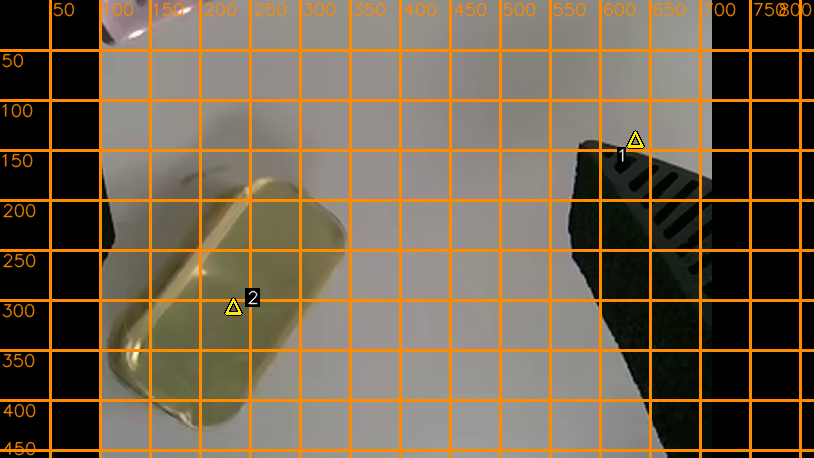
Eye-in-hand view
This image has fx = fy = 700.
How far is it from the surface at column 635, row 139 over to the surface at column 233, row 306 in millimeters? 274
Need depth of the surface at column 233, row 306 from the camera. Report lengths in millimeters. 258
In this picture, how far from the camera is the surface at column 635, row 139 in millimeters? 424
